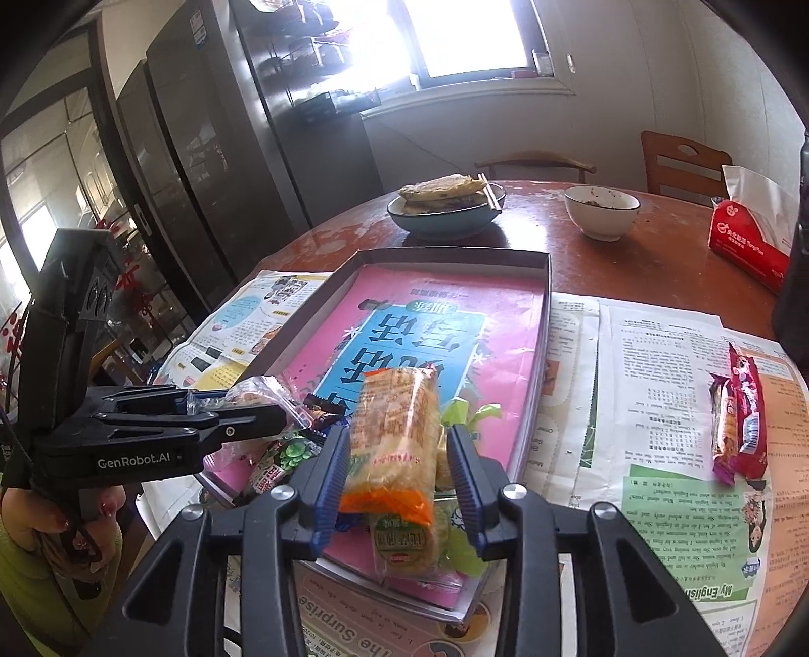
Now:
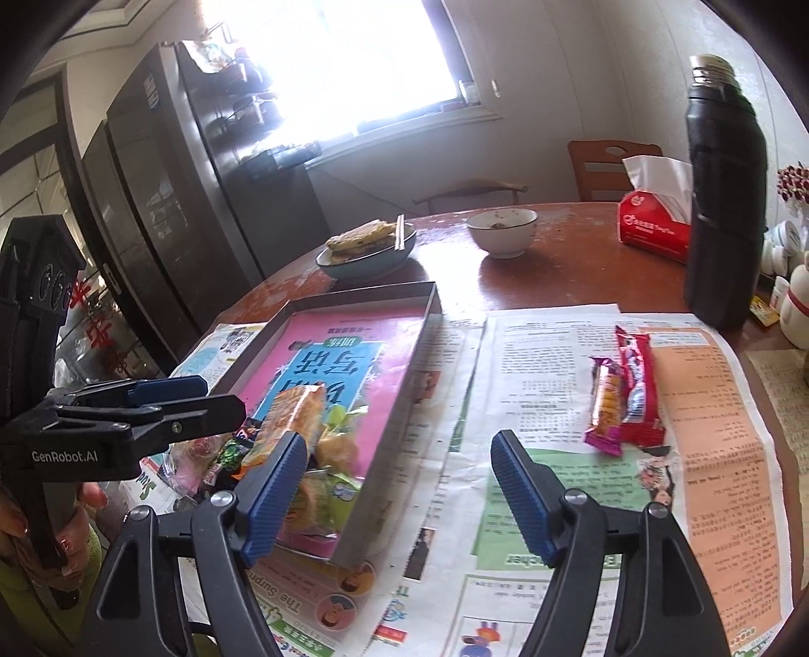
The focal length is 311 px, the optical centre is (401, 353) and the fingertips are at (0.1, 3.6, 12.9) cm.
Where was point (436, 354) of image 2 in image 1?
[550, 339]
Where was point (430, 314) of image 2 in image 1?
[550, 290]
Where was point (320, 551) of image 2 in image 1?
[429, 596]
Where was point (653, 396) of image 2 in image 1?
[763, 427]
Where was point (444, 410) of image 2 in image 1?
[569, 412]
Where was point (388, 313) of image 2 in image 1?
[486, 280]
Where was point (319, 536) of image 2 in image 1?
[436, 582]
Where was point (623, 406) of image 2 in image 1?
[739, 433]
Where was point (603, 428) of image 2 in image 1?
[727, 456]
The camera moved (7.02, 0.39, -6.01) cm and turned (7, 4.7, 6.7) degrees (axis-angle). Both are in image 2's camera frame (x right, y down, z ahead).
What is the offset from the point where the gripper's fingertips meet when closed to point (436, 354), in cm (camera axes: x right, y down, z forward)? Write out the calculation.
In image 1: (550, 339)
Lens distortion: too large to triangulate
Depth ≈ 31.1 cm
Right of the camera = (x − centre x) × depth / focal length = (436 − 401) × 31.1 / 311 = 3.5 cm
Down from the camera = (y − centre y) × depth / focal length = (354 − 353) × 31.1 / 311 = 0.1 cm
From the fingertips = (right, down, depth) − fingertips = (3.5, 0.1, 31.1) − (0.1, 3.6, 12.9) = (3.4, -3.5, 18.2) cm
Between the fingers? no
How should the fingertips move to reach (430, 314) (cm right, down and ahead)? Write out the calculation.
In image 1: (550, 290)
Lens distortion: too large to triangulate
Depth ≈ 31.0 cm
Right of the camera = (x − centre x) × depth / focal length = (430 − 401) × 31.0 / 311 = 2.9 cm
Down from the camera = (y − centre y) × depth / focal length = (314 − 353) × 31.0 / 311 = -3.9 cm
From the fingertips = (right, down, depth) − fingertips = (2.9, -3.9, 31.0) − (0.1, 3.6, 12.9) = (2.8, -7.5, 18.1) cm
Between the fingers? no
